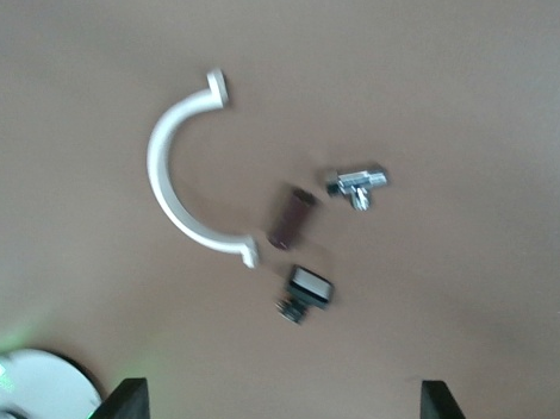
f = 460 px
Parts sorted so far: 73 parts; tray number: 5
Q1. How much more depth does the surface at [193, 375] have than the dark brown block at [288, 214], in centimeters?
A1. 13.6 centimeters.

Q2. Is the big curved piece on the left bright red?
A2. No, it's white.

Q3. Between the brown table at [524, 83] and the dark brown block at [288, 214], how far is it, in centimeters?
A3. 24.9 centimeters.

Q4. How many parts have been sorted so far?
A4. 73 parts

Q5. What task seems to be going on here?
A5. It's not clear, but the gripper may be about to pick up one of the small parts lying on the surface.

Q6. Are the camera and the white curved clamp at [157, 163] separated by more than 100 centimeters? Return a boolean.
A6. False

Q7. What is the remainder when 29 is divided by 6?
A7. 5

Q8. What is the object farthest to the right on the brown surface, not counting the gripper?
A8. It is a small, shiny silver T-shaped piece that looks like a metal fitting.

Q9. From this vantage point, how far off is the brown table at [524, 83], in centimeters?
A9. 40.2 centimeters.

